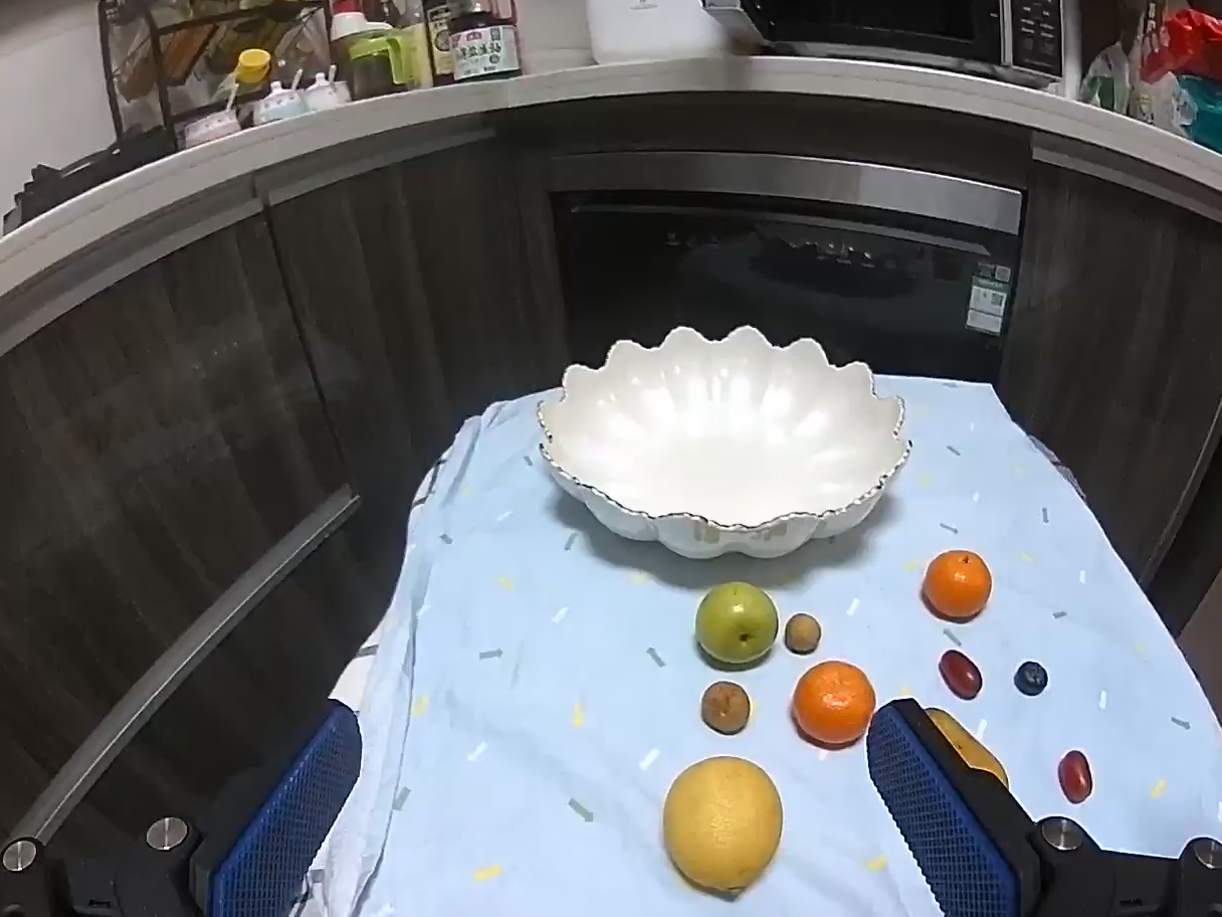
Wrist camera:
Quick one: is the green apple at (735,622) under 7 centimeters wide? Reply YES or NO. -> YES.
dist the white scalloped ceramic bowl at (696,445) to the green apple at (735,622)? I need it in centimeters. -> Roughly 23 centimeters.
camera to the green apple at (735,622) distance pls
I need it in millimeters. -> Roughly 338 millimeters.
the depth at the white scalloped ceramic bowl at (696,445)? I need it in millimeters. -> Roughly 530 millimeters.
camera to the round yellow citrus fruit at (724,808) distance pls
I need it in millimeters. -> Roughly 238 millimeters.
